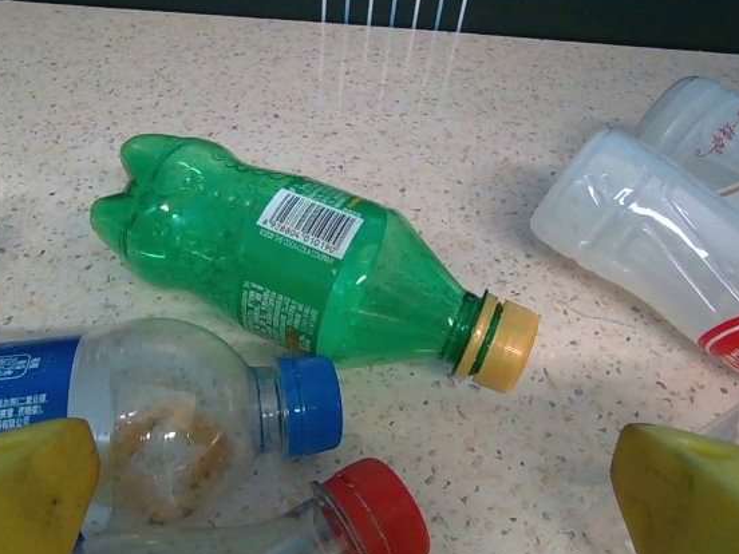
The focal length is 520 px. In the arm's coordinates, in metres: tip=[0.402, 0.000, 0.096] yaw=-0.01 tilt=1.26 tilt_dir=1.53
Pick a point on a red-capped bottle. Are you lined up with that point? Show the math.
Red-capped bottle: pixel (370, 513)
Where the gripper would land if lowered straight down: (335, 534)
Gap right in the image ≈ 0.008 m
Gap up in the image ≈ 0.005 m
Image right, in the arm's axes = (cos(yaw), sin(yaw)) = (cos(-0.01), sin(-0.01)) = (1.000, -0.010)
Image up, in the arm's axes = (-sin(yaw), cos(yaw)) = (0.010, 1.000)
Move = gap right × image right + gap up × image up = 0.008 × (1.000, -0.010) + 0.005 × (0.010, 1.000) = (0.008, 0.005) m
Target = tip + move = (0.402, 0.000) + (0.008, 0.005) = (0.410, 0.005) m
Distance to move = √(0.008² + 0.005²) = 0.009 m
Lined up (within 0.02 m)? 0.009 < 0.02, so yes
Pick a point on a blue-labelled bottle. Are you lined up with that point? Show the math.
Blue-labelled bottle: pixel (158, 411)
Where the gripper would land if lowered straight down: (335, 534)
Gap right in the image ≈ -0.046 m
Gap up in the image ≈ 0.024 m
Image right, in the arm's axes = (cos(yaw), sin(yaw)) = (cos(-0.01), sin(-0.01)) = (1.000, -0.010)
Image up, in the arm's axes = (-sin(yaw), cos(yaw)) = (0.010, 1.000)
Move = gap right × image right + gap up × image up = -0.046 × (1.000, -0.010) + 0.024 × (0.010, 1.000) = (-0.046, 0.024) m
Target = tip + move = (0.402, 0.000) + (-0.046, 0.024) = (0.356, 0.024) m
Distance to move = √((-0.046)² + 0.024²) = 0.052 m
Lined up (within 0.02 m)? 0.052 ≥ 0.02, so no
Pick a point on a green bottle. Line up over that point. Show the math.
Green bottle: pixel (279, 261)
Where the gripper would land if lowered straight down: (335, 534)
Gap right in the image ≈ -0.022 m
Gap up in the image ≈ 0.076 m
Image right, in the arm's axes = (cos(yaw), sin(yaw)) = (cos(-0.01), sin(-0.01)) = (1.000, -0.010)
Image up, in the arm's axes = (-sin(yaw), cos(yaw)) = (0.010, 1.000)
Move = gap right × image right + gap up × image up = -0.022 × (1.000, -0.010) + 0.076 × (0.010, 1.000) = (-0.021, 0.076) m
Target = tip + move = (0.402, 0.000) + (-0.021, 0.076) = (0.381, 0.076) m
Distance to move = √((-0.021)² + 0.076²) = 0.079 m
Lined up before the move (within 0.02 m)? 0.079 ≥ 0.02, so no
